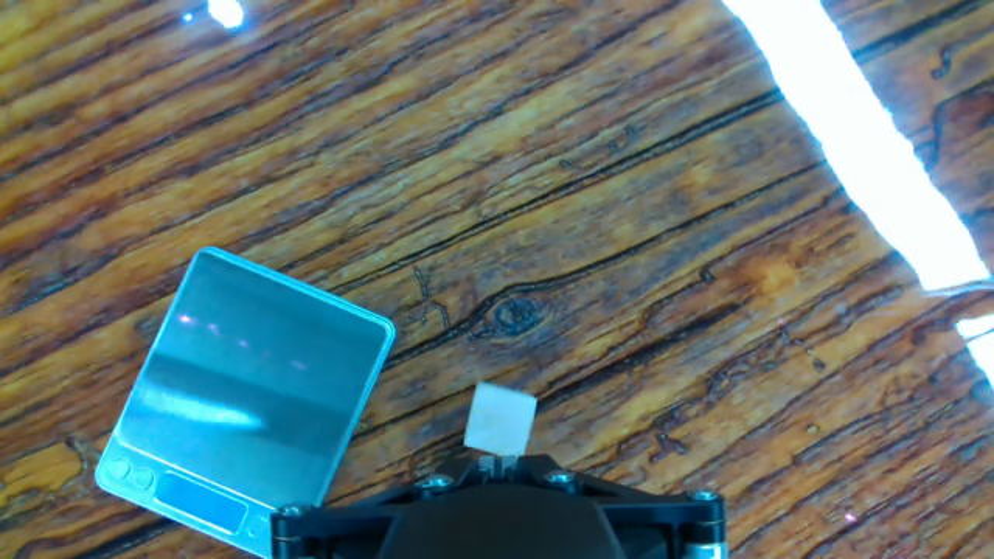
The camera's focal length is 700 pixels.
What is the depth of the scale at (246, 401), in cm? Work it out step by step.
True size ~ 12.1 cm
Opposite edges: (191, 526), (298, 282)
Size in pixels = sqrt((298 - 191)**2 + (526 - 282)**2) = 266 px
Distance = focal length * true size / size in pixels = 700 * 12.1 / 266 = 31.8 cm
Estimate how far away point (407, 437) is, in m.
0.337
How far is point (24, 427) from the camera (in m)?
0.339
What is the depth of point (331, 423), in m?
0.326
